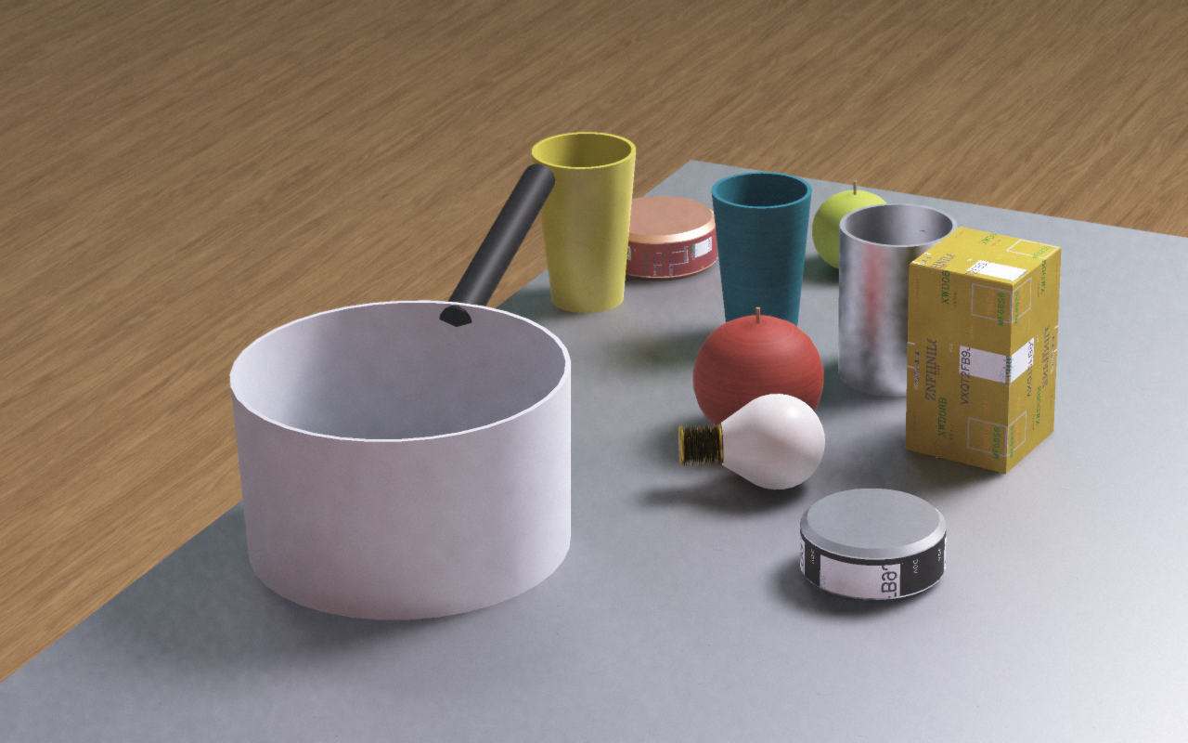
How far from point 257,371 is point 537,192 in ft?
0.829

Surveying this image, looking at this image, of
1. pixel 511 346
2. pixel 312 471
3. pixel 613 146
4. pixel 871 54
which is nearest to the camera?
pixel 312 471

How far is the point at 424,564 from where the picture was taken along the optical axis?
1806 millimetres

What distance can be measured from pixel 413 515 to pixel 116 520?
170.3 cm

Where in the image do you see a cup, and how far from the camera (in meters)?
(587, 218), 2.180 meters

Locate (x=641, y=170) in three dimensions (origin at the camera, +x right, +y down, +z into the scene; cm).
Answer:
(6.6, -27.7, 437.2)

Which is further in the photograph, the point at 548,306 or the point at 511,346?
the point at 548,306

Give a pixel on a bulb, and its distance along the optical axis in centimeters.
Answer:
[761, 442], 192.7 centimeters

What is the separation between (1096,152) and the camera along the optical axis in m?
4.394

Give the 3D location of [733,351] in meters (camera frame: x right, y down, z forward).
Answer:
(0.088, -0.013, 1.986)

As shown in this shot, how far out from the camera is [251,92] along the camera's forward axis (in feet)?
15.431

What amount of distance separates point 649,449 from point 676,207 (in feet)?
1.088

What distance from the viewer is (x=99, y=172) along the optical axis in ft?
14.478

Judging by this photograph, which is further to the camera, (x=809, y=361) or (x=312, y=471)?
(x=809, y=361)

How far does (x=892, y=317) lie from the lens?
6.747 feet

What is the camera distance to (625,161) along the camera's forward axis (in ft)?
7.129

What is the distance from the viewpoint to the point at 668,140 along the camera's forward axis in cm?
447.6

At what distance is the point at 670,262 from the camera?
2.257 meters

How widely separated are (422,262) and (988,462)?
85.53 inches
